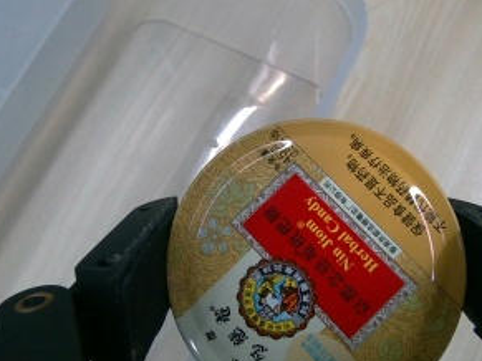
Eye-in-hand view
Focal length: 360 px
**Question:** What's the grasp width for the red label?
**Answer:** 1.4 cm.

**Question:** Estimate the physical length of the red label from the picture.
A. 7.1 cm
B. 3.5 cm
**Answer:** B.

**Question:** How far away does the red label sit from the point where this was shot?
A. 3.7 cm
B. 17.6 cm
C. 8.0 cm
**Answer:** C.

